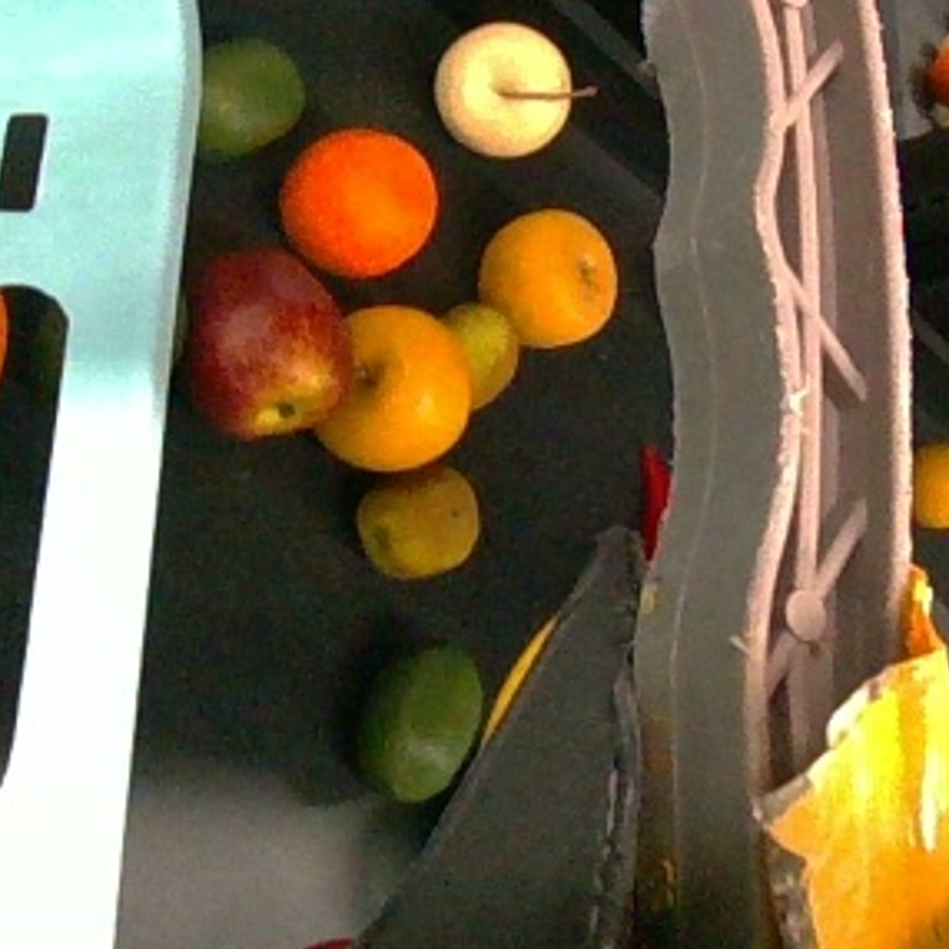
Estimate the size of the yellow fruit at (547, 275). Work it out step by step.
True size ≈ 8.3 cm
Opposite edges: (547, 210), (547, 346)
Apparent size = 346 - 210 = 136 px
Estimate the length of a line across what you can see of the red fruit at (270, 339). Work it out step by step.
True size ≈ 8.6 cm
Opposite edges: (270, 250), (270, 436)
Apparent size = 436 - 250 = 186 px
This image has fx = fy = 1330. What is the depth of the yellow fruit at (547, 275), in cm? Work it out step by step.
Distance from the camera = focal length · true size / apparent size = 1330 · 8.3 / 136 = 81.2 cm
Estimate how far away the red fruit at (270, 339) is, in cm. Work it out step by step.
Distance from the camera = focal length · true size / apparent size = 1330 · 8.6 / 186 = 61.5 cm
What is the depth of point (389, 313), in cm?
66.3
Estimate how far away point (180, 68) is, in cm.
28.7
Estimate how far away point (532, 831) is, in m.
0.067
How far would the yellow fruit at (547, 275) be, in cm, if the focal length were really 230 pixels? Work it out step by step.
Distance from the camera = focal length · true size / apparent size = 230 · 8.3 / 136 = 14.0 cm
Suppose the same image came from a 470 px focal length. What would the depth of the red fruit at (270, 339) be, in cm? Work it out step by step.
Distance from the camera = focal length · true size / apparent size = 470 · 8.6 / 186 = 21.7 cm
